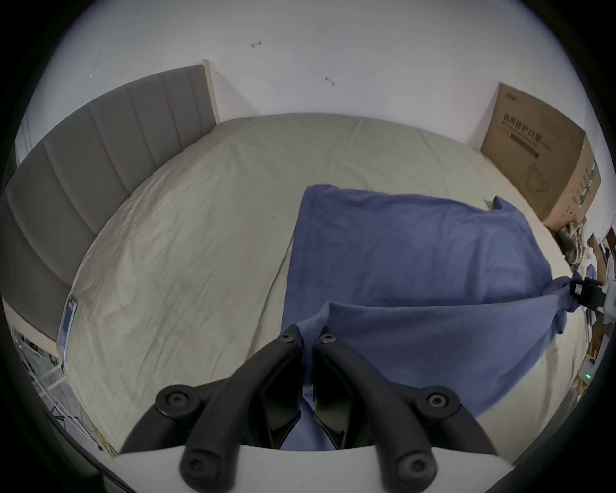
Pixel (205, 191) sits 0.32 meters from the camera.
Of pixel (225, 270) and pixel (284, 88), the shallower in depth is pixel (225, 270).
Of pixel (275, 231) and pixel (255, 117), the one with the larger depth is pixel (255, 117).
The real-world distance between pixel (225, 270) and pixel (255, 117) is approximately 0.86 meters.
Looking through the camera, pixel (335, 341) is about 0.08 meters away.
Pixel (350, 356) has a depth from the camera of 0.07 meters.
